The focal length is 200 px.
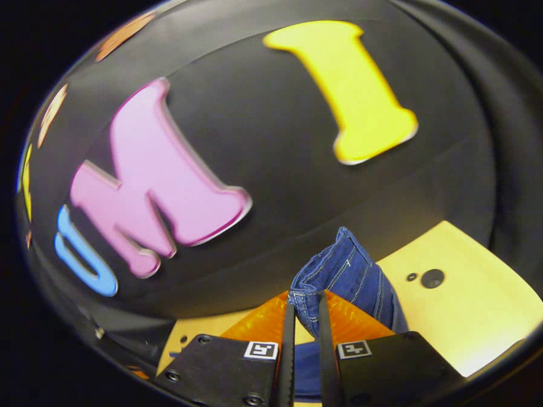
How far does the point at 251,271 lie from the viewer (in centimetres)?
40.9

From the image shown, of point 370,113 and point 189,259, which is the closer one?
point 370,113

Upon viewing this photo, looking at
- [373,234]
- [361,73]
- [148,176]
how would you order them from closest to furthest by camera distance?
[361,73], [148,176], [373,234]

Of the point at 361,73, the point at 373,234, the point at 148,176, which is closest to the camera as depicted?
the point at 361,73

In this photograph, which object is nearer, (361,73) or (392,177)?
(361,73)

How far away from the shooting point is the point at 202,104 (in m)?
0.239

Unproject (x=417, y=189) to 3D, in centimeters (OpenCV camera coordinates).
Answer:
(30.2, -3.4, 31.7)

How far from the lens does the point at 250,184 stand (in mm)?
302

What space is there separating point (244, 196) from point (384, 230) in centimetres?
30.8

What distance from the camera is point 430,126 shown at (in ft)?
0.807

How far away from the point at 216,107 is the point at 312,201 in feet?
0.763

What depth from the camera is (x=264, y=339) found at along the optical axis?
0.067 metres

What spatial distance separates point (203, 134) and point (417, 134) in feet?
1.199

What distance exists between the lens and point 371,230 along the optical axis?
366mm

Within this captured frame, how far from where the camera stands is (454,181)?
301mm

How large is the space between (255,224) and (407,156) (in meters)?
0.316

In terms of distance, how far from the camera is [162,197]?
0.998ft

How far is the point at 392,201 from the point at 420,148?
0.136 m

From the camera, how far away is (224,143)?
0.879 ft

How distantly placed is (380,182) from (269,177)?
199 mm

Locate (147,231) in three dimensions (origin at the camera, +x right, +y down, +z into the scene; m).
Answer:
(-0.259, 0.062, 0.336)

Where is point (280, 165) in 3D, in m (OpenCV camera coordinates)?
(0.012, -0.065, 0.288)
